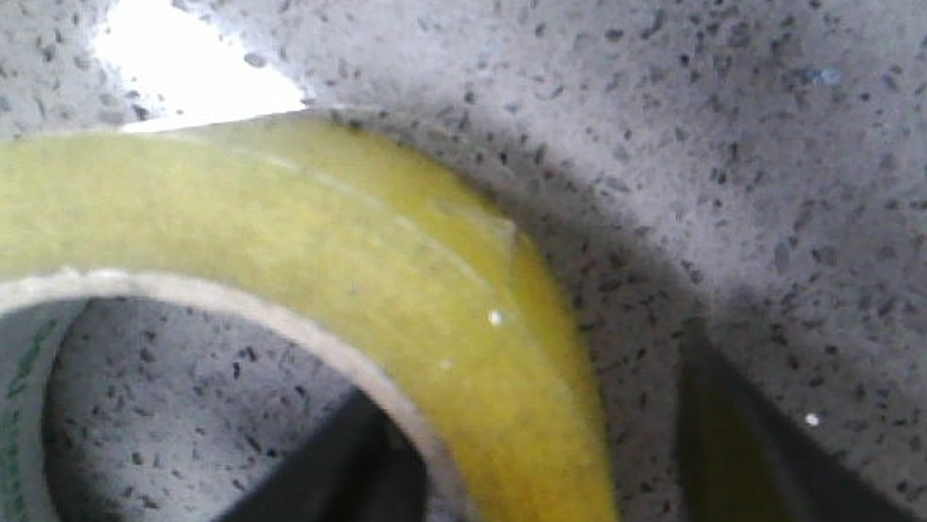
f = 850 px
[request] Relative to my fingertips, how far to the side is the tape @ column 311, row 228?
[reply] Left by 25 millimetres.
[request] What's the distance to the tape @ column 311, row 228 from the camera position?
[reply] 87 millimetres.
[request] In the gripper frame, how far must I translate up or down so I'm aligned with the tape @ column 311, row 228?
[reply] Up by 36 millimetres.
